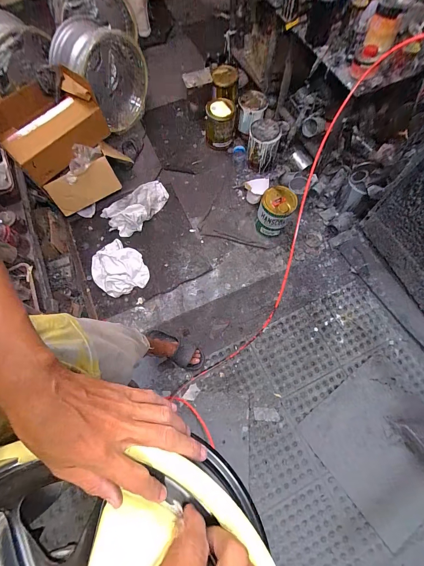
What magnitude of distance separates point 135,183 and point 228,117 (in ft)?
2.077

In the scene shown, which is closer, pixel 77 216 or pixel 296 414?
pixel 296 414

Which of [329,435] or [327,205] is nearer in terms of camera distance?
[329,435]

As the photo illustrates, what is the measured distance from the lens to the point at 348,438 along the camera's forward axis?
1.072 meters

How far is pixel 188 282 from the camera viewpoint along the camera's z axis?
52.43 inches

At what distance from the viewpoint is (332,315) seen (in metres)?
1.258

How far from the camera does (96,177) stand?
1.407 metres

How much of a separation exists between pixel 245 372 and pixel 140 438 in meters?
0.980

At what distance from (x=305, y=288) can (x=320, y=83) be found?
89.7 cm

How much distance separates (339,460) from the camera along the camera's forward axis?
1054 millimetres

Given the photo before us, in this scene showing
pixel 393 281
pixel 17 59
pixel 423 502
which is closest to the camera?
pixel 423 502

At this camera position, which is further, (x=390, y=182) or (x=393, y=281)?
(x=393, y=281)

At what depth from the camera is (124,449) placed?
258 millimetres

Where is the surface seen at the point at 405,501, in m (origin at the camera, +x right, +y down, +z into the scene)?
(0.696, 0.784, 1.005)

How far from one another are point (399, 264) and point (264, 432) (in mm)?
899

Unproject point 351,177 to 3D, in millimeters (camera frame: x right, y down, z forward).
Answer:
(643, -485, 1293)

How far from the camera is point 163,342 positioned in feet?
3.726

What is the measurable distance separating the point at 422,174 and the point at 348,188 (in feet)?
1.332

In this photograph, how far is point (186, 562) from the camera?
0.721 ft

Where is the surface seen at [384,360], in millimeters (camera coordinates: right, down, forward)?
(723, 325, 1173)

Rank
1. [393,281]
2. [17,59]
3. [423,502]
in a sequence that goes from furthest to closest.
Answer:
[17,59] > [393,281] > [423,502]

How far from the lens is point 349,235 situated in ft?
4.436

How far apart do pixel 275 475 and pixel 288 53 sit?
1891 mm
